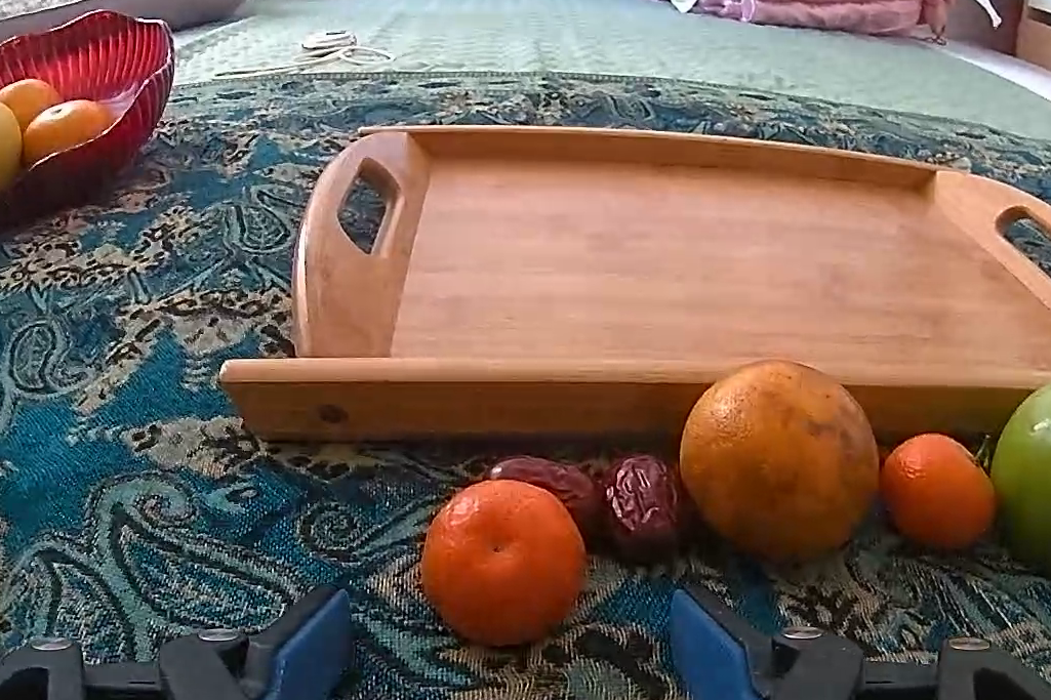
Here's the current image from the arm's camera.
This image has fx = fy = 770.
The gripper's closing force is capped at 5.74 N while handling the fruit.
Input: the small mandarin near (501, 559) vs the red bowl near (109, 62), which is further away
Tell me briefly.
Output: The red bowl, I'd say.
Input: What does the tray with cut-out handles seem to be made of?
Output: It seems to be made of wood or bamboo.
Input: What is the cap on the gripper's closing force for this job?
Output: 5.74 N
Input: For a 2 centimeters opening, is the small mandarin near (501, 559) narrow enough?
Output: no
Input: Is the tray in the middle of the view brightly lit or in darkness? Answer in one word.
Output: Bright
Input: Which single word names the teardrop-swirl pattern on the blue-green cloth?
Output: Paisley
